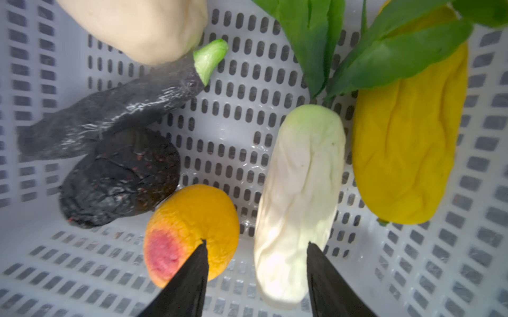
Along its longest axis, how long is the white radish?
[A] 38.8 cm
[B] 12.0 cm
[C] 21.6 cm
B

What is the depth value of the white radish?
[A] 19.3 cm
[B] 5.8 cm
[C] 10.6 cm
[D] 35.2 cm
C

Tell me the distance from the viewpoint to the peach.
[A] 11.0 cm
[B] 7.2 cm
A

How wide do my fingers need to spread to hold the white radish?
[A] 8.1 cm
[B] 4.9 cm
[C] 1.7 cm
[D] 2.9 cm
B

